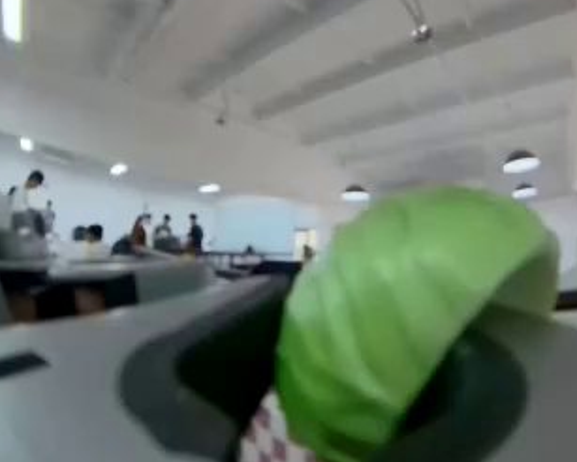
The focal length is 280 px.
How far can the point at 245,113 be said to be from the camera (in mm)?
5416

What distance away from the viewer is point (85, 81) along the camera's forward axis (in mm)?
3668

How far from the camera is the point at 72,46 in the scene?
9.932 feet

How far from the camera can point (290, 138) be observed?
6290 mm

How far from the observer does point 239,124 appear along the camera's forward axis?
17.975 feet

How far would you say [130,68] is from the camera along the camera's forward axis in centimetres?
361.8

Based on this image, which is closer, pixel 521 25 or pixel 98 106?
pixel 521 25

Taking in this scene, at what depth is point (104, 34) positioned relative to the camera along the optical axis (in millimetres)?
2873

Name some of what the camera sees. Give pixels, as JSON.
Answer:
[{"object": "vegetable", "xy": [401, 318]}]

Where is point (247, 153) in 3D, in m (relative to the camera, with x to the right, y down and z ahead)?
(-0.894, -1.604, 5.806)

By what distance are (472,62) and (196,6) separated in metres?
4.017

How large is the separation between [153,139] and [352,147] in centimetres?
452.0

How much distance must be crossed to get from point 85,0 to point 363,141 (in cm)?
591.0

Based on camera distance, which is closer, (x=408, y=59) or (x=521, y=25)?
(x=521, y=25)

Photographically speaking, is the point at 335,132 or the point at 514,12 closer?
the point at 514,12

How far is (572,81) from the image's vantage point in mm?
2908

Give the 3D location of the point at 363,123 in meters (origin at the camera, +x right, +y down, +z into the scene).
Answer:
(1.586, -2.234, 5.505)

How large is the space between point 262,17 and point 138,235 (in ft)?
12.844
